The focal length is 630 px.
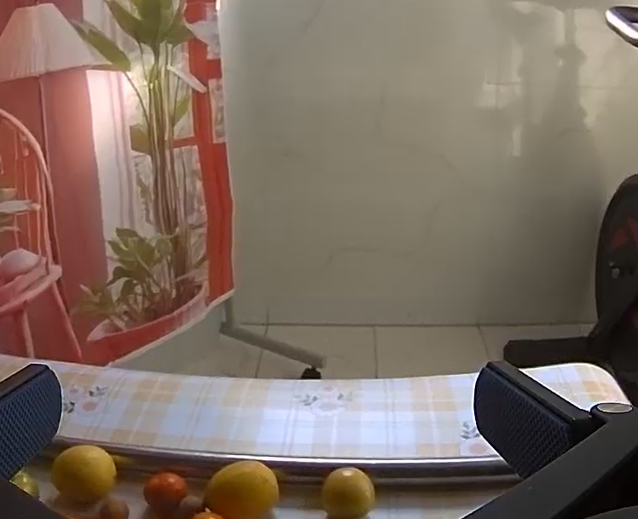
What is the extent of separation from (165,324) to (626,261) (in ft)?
3.521

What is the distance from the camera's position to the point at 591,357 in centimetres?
150.1

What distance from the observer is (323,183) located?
1634 mm

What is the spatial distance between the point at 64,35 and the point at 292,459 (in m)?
0.834

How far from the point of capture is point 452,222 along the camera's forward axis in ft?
5.491

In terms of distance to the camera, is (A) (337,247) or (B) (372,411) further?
(A) (337,247)

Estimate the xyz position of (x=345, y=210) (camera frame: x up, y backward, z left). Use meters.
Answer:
(0.127, -1.660, -0.068)

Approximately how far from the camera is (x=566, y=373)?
28.89 inches

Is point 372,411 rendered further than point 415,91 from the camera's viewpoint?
No

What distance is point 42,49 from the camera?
38.30 inches

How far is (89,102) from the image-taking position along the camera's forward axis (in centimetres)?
109.1

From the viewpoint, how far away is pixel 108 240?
3.982 feet

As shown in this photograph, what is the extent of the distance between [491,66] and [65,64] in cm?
102.9

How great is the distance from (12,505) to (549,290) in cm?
181.5

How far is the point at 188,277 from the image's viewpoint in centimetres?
143.0

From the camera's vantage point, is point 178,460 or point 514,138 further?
point 514,138

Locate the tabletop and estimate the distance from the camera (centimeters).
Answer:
(408, 514), 54.3 centimeters

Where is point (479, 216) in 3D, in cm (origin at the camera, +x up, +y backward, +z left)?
(11.1, -166.7, -43.1)
